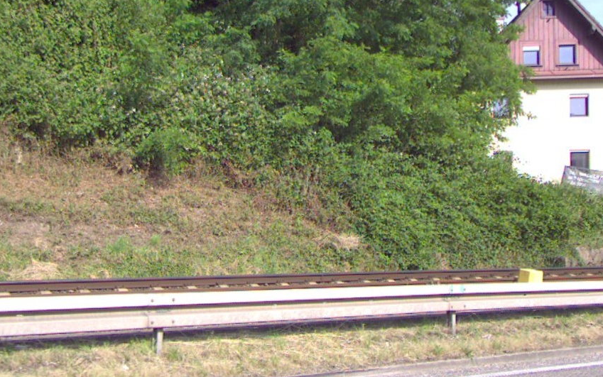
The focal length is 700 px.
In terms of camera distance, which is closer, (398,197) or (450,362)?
(450,362)

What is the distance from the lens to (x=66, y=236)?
13965mm

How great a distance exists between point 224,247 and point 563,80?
2838cm

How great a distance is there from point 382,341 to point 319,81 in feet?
43.4

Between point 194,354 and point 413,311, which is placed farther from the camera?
point 413,311

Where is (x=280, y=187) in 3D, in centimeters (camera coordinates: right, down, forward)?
(-61, -4, 1891)

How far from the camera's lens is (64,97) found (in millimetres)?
17545

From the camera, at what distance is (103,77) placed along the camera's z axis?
19.3 m

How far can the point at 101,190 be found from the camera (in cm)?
1628

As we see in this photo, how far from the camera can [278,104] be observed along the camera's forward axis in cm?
2010

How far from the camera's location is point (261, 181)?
19102 millimetres

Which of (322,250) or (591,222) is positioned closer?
(322,250)

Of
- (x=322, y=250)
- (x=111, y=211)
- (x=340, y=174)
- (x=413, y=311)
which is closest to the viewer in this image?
(x=413, y=311)

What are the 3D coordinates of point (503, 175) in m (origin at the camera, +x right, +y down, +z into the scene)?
(5.94, -0.34, 22.42)

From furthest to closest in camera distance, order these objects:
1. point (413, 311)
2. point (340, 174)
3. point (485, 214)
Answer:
point (485, 214) > point (340, 174) > point (413, 311)

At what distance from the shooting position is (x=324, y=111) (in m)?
20.2

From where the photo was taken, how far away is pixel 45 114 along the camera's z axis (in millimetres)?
17331

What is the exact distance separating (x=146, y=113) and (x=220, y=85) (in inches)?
97.0

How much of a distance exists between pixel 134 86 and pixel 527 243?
1201cm

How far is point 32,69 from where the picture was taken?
57.0 feet

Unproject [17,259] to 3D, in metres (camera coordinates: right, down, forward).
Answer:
(-5.46, 1.29, 12.80)

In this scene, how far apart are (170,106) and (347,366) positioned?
45.0ft

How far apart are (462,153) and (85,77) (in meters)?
11.8
